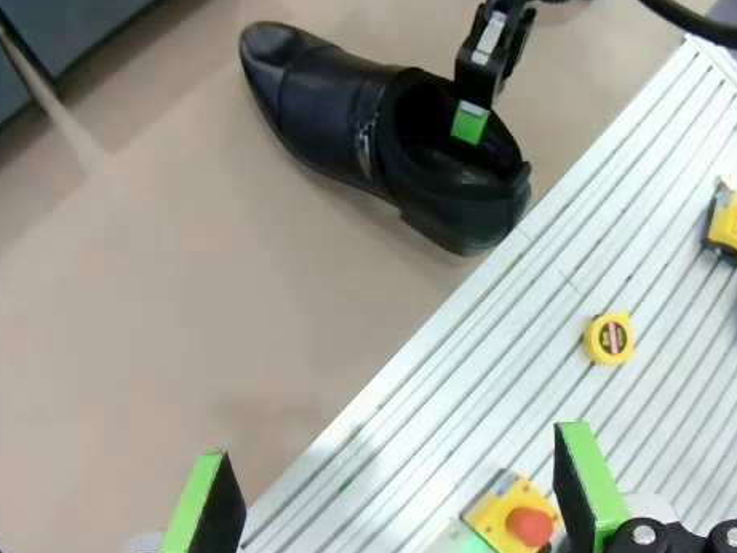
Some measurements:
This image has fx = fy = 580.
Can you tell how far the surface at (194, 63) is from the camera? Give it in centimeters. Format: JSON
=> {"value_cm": 49.4}
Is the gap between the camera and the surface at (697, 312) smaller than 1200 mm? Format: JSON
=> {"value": true}
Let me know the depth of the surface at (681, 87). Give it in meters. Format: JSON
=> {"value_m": 0.752}
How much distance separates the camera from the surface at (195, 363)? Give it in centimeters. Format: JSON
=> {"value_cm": 44.8}
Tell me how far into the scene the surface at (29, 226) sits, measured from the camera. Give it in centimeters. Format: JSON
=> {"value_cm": 44.4}
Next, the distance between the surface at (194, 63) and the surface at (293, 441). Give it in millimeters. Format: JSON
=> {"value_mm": 345}
